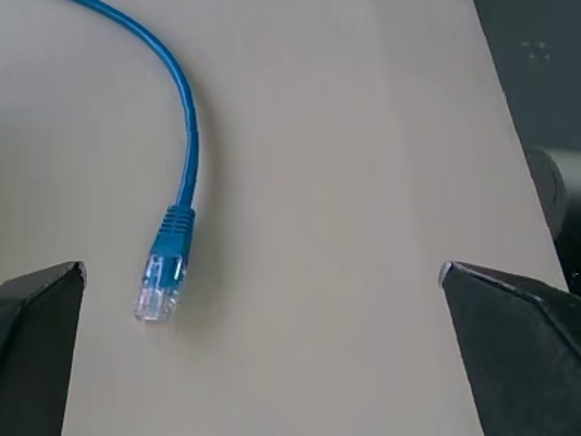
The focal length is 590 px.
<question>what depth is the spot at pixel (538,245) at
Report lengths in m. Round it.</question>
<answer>0.21</answer>
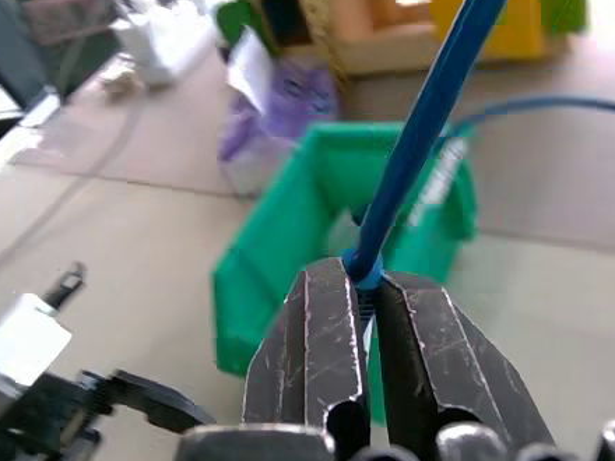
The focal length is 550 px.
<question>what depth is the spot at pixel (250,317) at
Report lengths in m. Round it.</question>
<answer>0.36</answer>
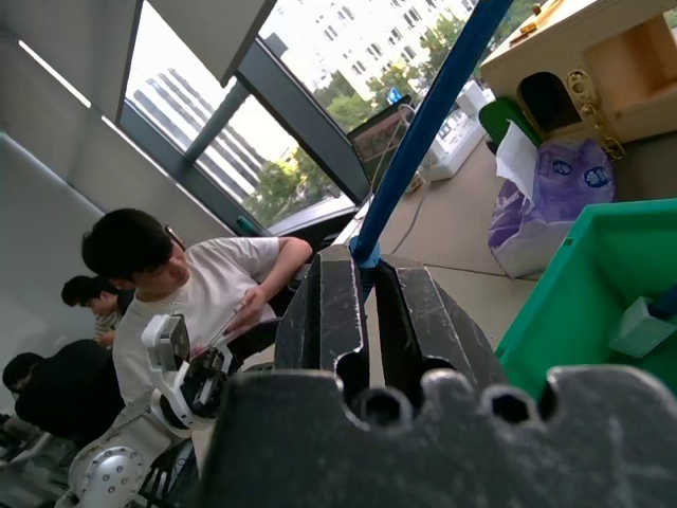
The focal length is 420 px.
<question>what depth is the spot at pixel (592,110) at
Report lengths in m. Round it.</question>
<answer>0.40</answer>
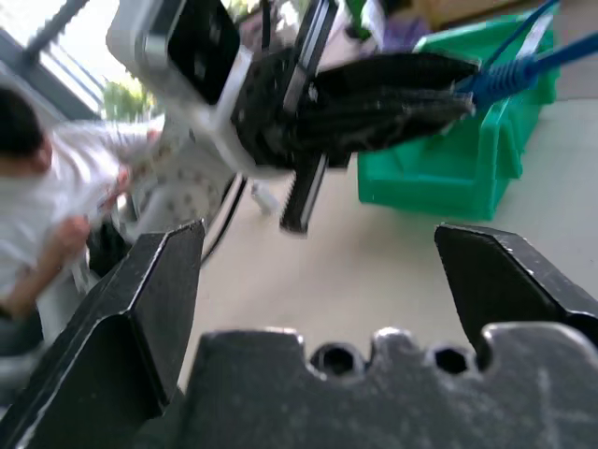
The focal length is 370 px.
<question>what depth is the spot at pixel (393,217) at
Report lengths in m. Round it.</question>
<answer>0.32</answer>
